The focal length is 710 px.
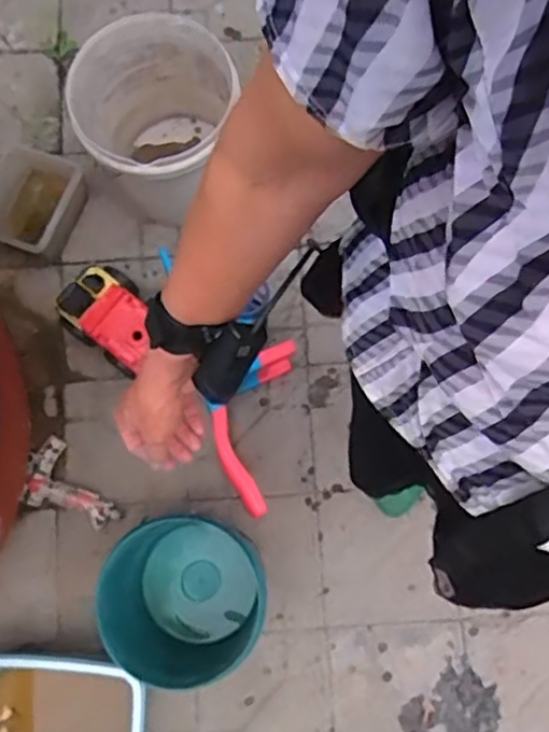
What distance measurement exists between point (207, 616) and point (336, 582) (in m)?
0.243

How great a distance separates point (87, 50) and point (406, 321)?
3.230ft

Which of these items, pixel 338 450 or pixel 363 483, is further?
pixel 338 450

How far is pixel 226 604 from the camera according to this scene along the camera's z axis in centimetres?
131.0

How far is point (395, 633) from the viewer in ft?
4.206

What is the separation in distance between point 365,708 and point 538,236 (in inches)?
46.35

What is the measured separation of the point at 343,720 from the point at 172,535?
1.451 ft

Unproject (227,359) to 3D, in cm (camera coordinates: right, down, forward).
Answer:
(-3.6, -0.5, 54.8)

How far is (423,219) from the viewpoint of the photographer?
1.335 ft

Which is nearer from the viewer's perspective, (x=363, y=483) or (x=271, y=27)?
(x=271, y=27)

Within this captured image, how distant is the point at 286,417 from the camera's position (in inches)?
53.47

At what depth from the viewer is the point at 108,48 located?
1215 mm

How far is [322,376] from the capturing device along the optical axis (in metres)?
1.369

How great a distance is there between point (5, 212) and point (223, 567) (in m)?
0.802

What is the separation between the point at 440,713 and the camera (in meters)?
1.241

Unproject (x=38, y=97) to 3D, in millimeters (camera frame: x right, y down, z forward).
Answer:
(-485, -552, 1475)

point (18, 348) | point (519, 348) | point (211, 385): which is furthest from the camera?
point (18, 348)

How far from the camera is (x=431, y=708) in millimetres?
1245

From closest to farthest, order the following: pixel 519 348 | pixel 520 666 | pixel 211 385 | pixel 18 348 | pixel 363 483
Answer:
pixel 519 348, pixel 211 385, pixel 363 483, pixel 520 666, pixel 18 348

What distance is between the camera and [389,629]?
128.5 centimetres

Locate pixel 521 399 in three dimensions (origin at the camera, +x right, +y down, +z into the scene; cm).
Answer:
(11.8, 1.6, 33.7)

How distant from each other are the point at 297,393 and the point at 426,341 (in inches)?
37.76
